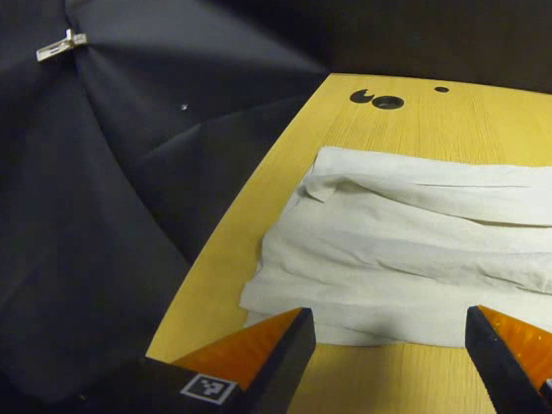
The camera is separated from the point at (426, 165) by 0.33 m.
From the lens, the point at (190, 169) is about 0.67 m away.
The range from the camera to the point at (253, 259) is 0.28 m.
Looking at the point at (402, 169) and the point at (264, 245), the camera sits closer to the point at (264, 245).
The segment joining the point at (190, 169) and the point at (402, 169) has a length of 0.48 m.
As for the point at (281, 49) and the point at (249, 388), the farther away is the point at (281, 49).
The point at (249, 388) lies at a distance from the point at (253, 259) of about 0.19 m.
